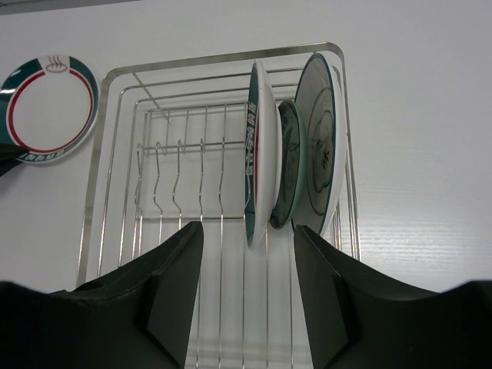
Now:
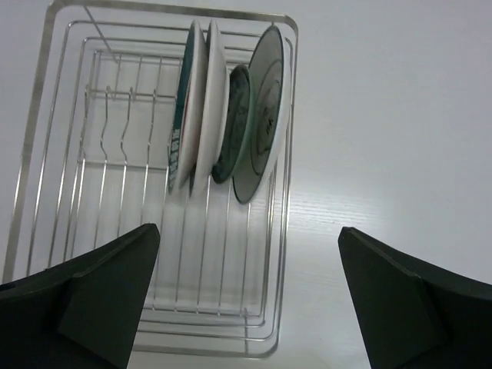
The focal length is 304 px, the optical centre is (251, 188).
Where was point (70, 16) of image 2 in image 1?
[122, 84]
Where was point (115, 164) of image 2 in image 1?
[171, 218]
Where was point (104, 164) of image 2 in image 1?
[160, 219]
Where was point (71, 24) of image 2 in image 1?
[123, 91]
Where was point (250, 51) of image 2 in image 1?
[295, 85]
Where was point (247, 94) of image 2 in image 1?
[297, 129]
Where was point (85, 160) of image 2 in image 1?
[142, 216]
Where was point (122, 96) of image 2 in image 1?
[172, 150]
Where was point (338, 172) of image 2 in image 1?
[412, 200]
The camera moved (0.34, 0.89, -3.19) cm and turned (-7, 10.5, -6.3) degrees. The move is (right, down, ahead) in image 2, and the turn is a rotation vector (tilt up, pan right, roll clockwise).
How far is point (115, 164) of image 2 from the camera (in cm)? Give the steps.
Same point in image 1: (171, 218)
Lens distortion: small
Corrected for the turn = (171, 218) rotated by (7, -10.5, 6.3) degrees = (107, 169)
Parallax in x = 107 - 115 = -8 px, too small to triangulate
Estimated depth ≈ 44.8 cm
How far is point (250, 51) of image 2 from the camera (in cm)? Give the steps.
Same point in image 1: (295, 85)
Lens distortion: small
Corrected for the turn = (295, 85) rotated by (7, -10.5, 6.3) degrees = (253, 46)
Parallax in y = 46 - 51 = -5 px, too small to triangulate
Estimated depth ≈ 47.4 cm
